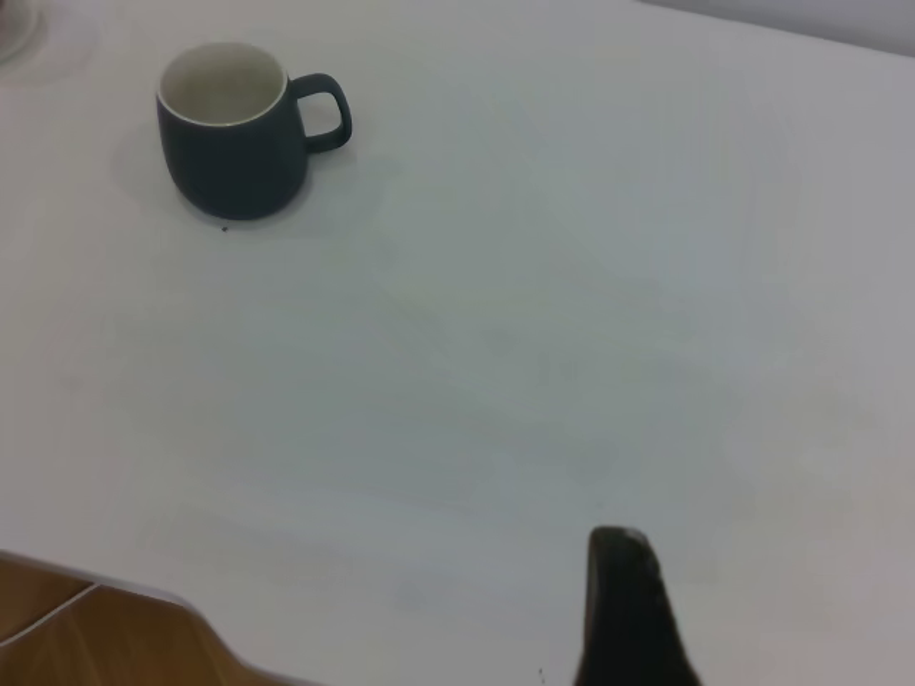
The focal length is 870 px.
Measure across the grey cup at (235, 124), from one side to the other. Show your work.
Real size ~ 10.6 cm
Edges: (177, 187), (285, 73)
Size in the image = sqrt((285 - 177)**2 + (187 - 73)**2) = 157 px
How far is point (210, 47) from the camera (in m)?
0.56
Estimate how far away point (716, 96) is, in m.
0.68
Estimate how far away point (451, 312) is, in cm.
56.3
